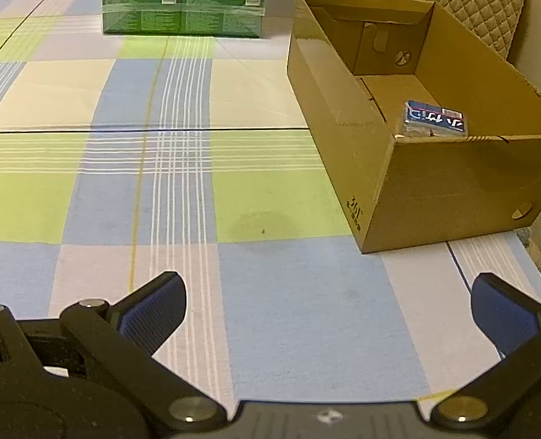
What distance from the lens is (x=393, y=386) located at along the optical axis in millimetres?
326

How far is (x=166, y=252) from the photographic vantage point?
40.1 cm

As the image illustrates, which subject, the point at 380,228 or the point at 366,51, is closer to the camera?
the point at 380,228

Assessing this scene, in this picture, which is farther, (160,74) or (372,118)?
(160,74)

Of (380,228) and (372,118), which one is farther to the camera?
(380,228)

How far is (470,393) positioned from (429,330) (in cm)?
32.1

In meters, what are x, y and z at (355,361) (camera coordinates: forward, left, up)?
(0.341, -0.063, -0.111)

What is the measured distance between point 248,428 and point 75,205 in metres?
0.414

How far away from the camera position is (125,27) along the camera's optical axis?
66.3cm

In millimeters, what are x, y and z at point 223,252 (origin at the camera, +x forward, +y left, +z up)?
(407, 42, -29)

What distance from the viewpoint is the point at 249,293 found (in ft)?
1.243

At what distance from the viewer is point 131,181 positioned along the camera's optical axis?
0.458 meters

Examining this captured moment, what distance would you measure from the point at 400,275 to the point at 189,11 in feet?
1.678

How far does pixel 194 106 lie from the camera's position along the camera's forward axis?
0.560 meters

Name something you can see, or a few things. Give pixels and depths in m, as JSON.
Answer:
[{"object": "checked table", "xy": [31, 205], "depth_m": 0.419}]

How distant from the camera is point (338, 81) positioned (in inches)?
16.46

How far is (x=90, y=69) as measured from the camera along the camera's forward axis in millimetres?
596

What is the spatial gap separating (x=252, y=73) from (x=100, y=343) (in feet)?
1.929
